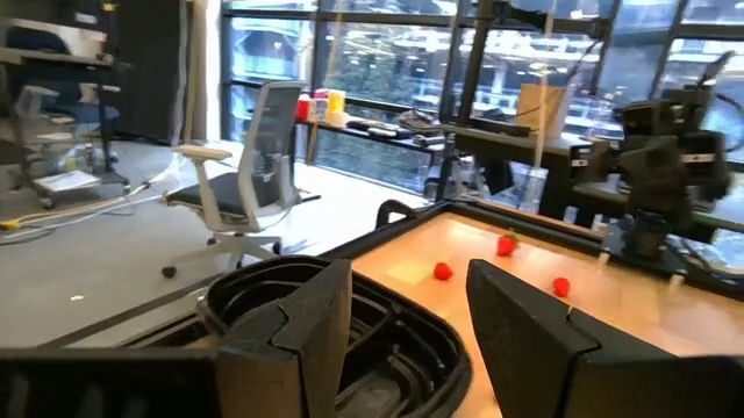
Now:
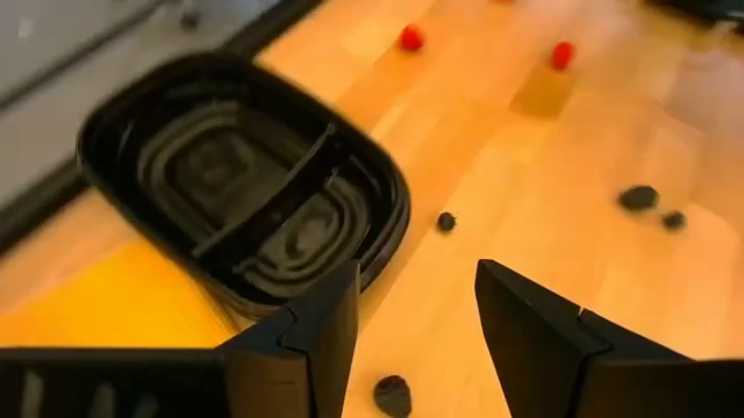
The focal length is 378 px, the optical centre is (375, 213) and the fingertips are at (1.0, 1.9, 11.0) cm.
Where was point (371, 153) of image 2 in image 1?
[433, 324]
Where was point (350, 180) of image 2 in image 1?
[410, 355]
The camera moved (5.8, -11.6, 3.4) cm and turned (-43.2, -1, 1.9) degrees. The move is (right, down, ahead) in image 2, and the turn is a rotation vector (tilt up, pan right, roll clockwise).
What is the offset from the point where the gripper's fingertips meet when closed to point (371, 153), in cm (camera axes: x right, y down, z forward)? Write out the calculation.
Match in image 1: (433, 324)
Lens distortion: small
Without the rotation = (433, 324) rotated by (43.2, 1, -1.9) degrees = (444, 19)
Parallax in y = 19 − 153 = -134 px
Pixels from centre = 19 − 213 = -194 px
Depth = (focal length × move down − pixels from centre × move ahead) / parallax = (378 × (-11.6) − (-194) × 3.4) / (-134) = (-4384.8 − (-659.6)) / (-134) = -3725.2 / (-134) = 27.8 cm
Right of the camera = (x − centre x) × depth / focal length = (371 − 375) × 27.8 / 378 = -0.3 cm
Down from the camera = (y − centre y) × depth / focal length = (153 − 213) × 27.8 / 378 = -4.4 cm
Offset = (right, down, depth) − fingertips = (-0.3, -4.4, 27.8) − (1.0, 1.9, 11.0) = (-1.3, -6.3, 16.8) cm
If I closed now, would that point be between the fingertips? no
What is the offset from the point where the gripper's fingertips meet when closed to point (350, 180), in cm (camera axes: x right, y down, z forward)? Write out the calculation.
Match in image 1: (410, 355)
Lens distortion: small
Without the rotation = (410, 355) rotated by (43.2, 1, -1.9) degrees = (417, 54)
Parallax in y = 54 − 180 = -126 px
Pixels from centre = 54 − 213 = -159 px
Depth = (focal length × move down − pixels from centre × move ahead) / parallax = (378 × (-11.6) − (-159) × 3.4) / (-126) = (-4384.8 − (-540.6)) / (-126) = -3844.2 / (-126) = 30.5 cm
Right of the camera = (x − centre x) × depth / focal length = (350 − 375) × 30.5 / 378 = -2.0 cm
Down from the camera = (y − centre y) × depth / focal length = (180 − 213) × 30.5 / 378 = -2.7 cm
Offset = (right, down, depth) − fingertips = (-2.0, -2.7, 30.5) − (1.0, 1.9, 11.0) = (-3.0, -4.6, 19.5) cm
If I closed now, would that point be between the fingertips? no
